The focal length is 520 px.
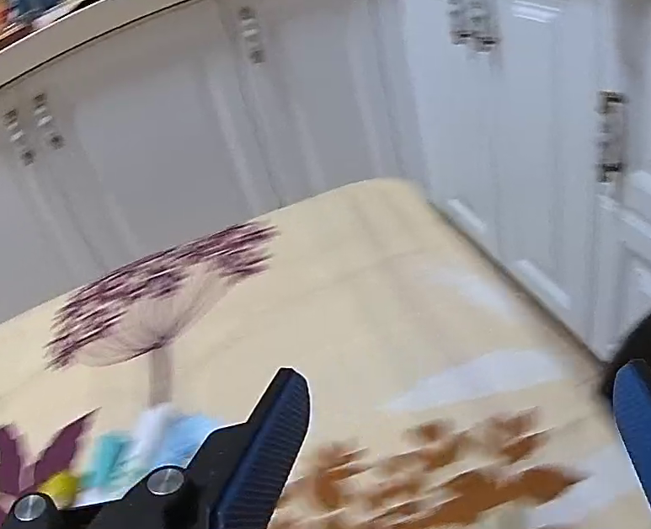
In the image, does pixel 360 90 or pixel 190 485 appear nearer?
pixel 190 485

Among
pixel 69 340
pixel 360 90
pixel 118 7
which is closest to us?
pixel 69 340

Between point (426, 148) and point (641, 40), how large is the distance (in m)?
0.745

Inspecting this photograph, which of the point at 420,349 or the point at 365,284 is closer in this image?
the point at 420,349

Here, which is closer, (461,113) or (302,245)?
(302,245)

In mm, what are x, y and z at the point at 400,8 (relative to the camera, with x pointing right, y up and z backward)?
(133, 530, -975)

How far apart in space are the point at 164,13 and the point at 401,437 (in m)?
0.918

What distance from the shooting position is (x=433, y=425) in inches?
7.56

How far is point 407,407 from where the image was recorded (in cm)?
20.3

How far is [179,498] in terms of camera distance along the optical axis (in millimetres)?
78

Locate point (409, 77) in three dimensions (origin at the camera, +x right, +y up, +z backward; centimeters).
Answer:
(17.3, 40.9, -107.3)

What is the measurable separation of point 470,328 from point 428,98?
0.910 metres

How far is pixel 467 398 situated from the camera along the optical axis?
0.645ft

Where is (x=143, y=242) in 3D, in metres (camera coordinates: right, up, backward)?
(-0.407, 0.045, -1.097)

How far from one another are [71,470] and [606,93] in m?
0.595

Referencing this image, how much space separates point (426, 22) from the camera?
35.18 inches

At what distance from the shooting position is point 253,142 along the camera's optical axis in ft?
3.474

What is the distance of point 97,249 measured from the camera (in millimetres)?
1069

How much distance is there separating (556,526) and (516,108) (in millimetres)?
696

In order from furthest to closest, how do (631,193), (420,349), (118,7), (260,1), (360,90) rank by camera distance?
(360,90) > (260,1) > (118,7) > (631,193) > (420,349)

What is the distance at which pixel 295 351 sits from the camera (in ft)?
0.810

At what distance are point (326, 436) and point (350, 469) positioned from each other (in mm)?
20

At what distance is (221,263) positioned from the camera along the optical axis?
323mm
